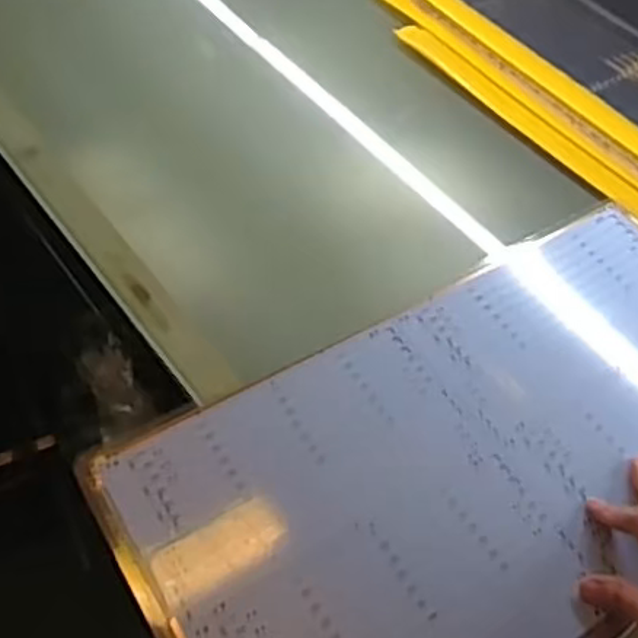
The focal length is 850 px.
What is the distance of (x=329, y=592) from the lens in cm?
53.1

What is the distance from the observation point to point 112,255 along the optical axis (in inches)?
28.03

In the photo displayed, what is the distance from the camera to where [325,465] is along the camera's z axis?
0.58 m

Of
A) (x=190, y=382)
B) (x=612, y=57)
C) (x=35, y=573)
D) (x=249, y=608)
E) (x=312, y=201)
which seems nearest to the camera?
(x=249, y=608)

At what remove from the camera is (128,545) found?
0.55m

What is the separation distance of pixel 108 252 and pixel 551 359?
14.45 inches

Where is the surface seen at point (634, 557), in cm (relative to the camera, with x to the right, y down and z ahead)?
(20.7, 15.6, 54.7)

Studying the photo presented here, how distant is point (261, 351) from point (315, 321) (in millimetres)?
49

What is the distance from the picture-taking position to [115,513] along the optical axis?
560mm

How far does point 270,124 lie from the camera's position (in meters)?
0.83

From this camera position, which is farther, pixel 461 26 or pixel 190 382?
pixel 461 26

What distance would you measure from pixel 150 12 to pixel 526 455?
0.67 metres

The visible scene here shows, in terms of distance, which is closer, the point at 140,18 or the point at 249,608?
the point at 249,608

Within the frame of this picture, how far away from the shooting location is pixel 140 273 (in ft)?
2.30

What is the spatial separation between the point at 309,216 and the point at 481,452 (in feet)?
0.88

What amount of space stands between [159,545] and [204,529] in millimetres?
29

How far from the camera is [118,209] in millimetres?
756

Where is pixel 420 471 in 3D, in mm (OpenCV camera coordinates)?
(69, 104, 581)

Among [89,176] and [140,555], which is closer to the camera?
[140,555]

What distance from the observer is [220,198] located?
2.511 feet

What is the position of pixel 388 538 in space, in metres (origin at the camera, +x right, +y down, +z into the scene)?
(0.045, 0.141, 0.549)

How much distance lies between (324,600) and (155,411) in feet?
0.80

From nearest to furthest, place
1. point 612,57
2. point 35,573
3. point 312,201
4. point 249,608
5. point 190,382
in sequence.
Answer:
1. point 249,608
2. point 190,382
3. point 312,201
4. point 612,57
5. point 35,573
